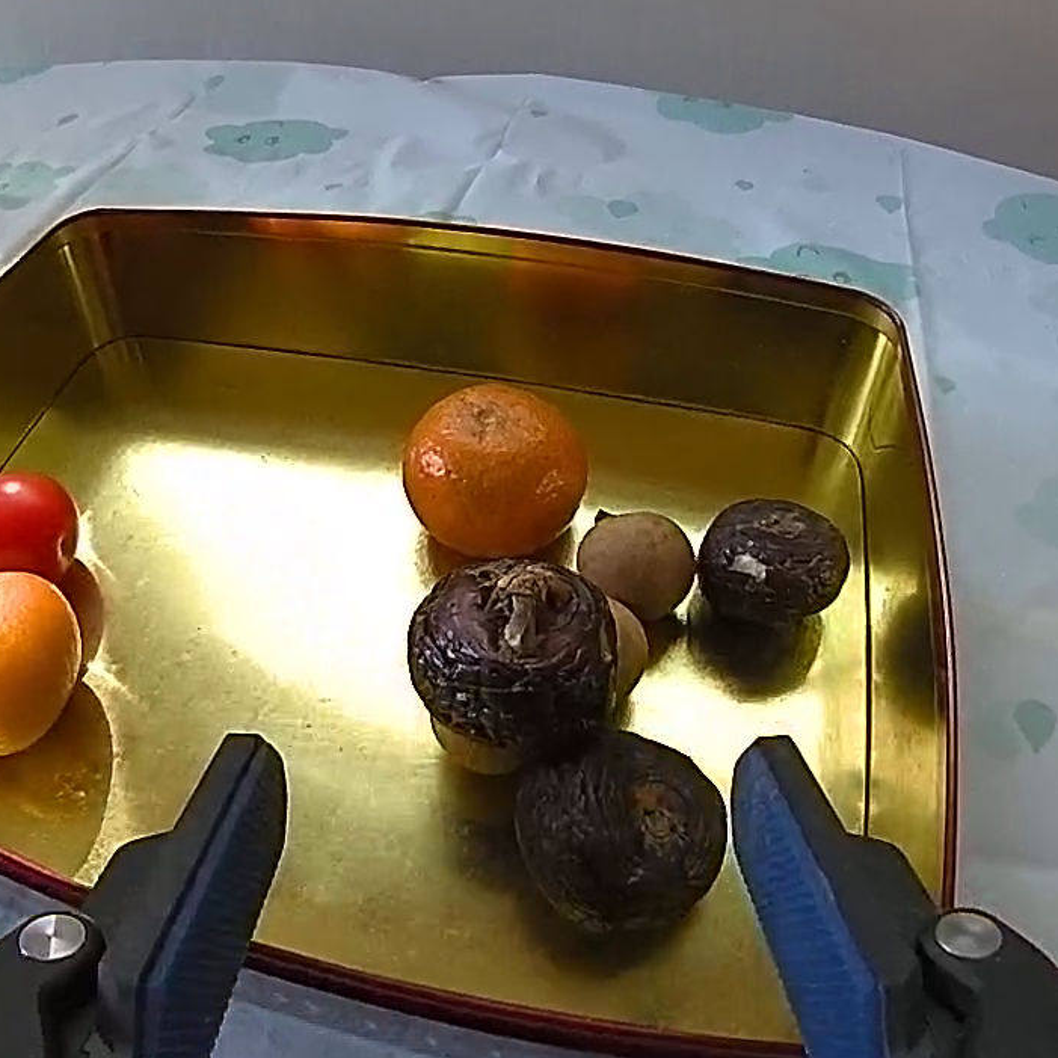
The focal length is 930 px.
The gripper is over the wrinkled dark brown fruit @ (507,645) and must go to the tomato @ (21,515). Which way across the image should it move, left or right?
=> left
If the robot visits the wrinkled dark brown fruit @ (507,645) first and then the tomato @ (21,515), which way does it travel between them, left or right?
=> left
